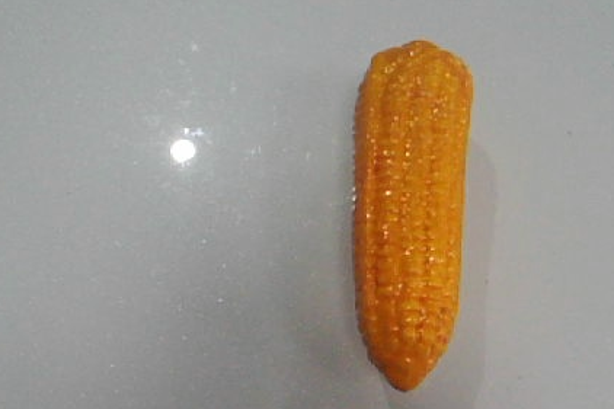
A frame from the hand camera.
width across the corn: 1.5 inches
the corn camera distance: 10.4 inches
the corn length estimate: 5.1 inches
